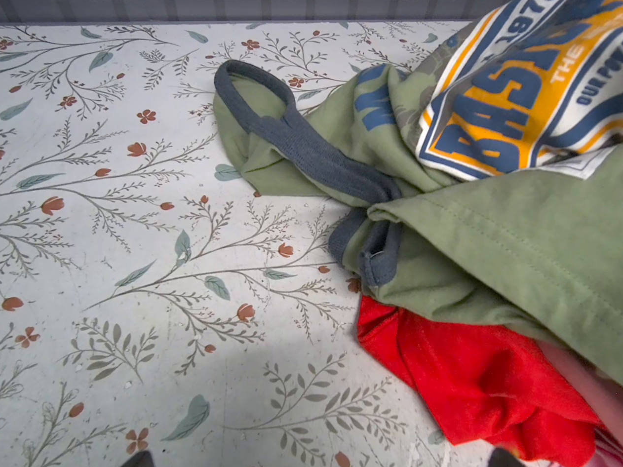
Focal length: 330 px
In this image, is the red cloth narrower than 30 millimeters?
a. No b. Yes
=> a
The red cloth — depth?
a. 384 millimeters b. 186 millimeters c. 91 millimeters
=> b
